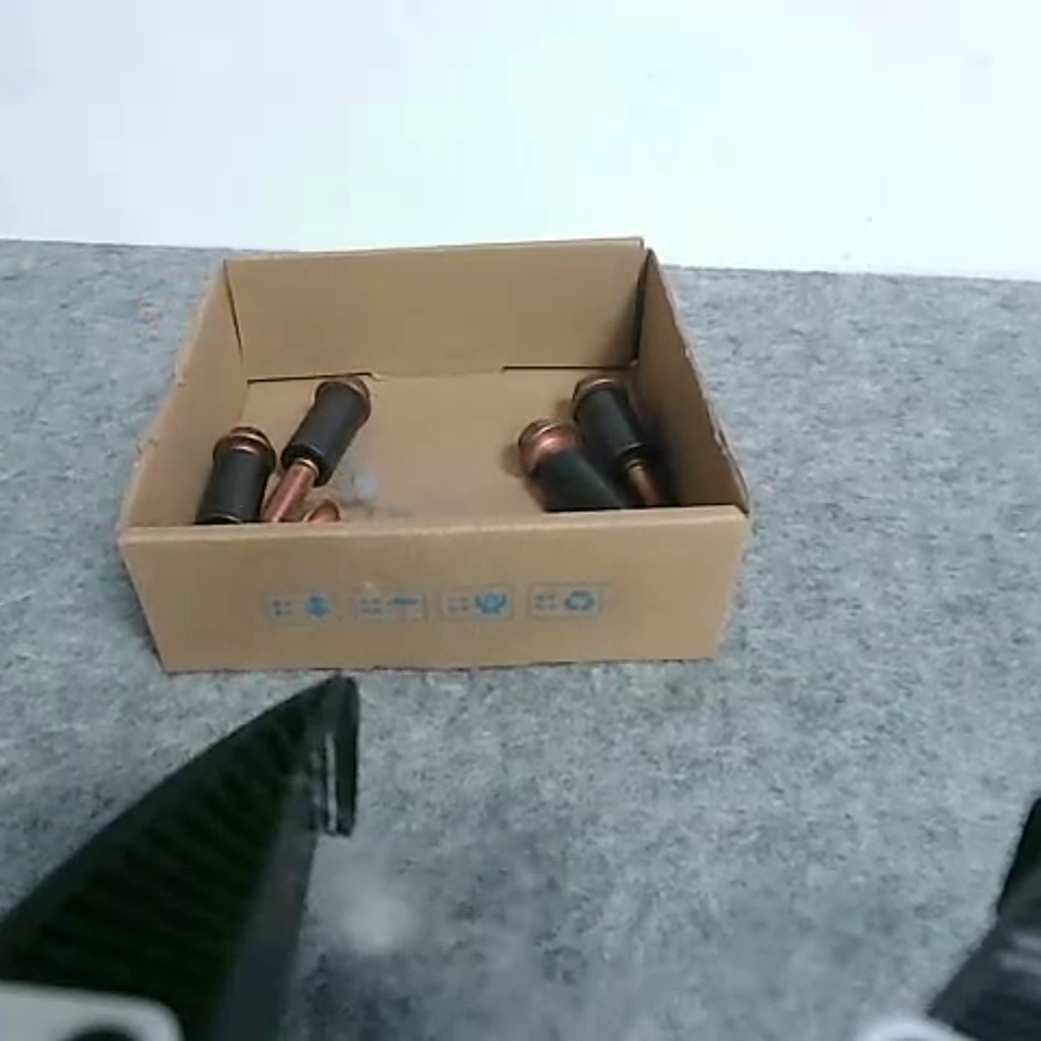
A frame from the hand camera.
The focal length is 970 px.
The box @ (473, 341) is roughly 15.6 centimeters across.
